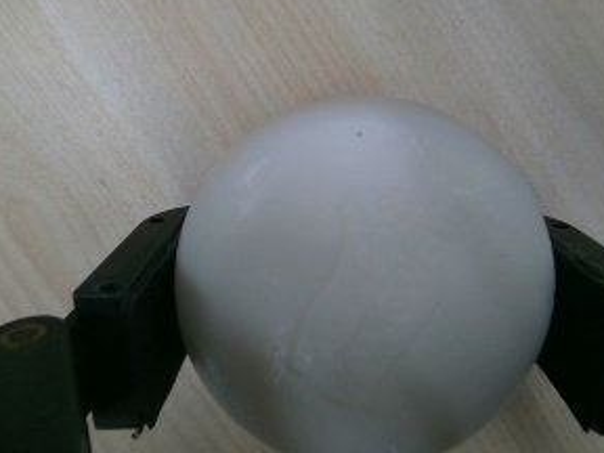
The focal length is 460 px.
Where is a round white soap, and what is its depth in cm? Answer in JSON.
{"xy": [365, 259], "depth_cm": 6.7}
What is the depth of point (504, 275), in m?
0.07
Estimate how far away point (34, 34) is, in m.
0.11
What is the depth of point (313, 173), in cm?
6.8
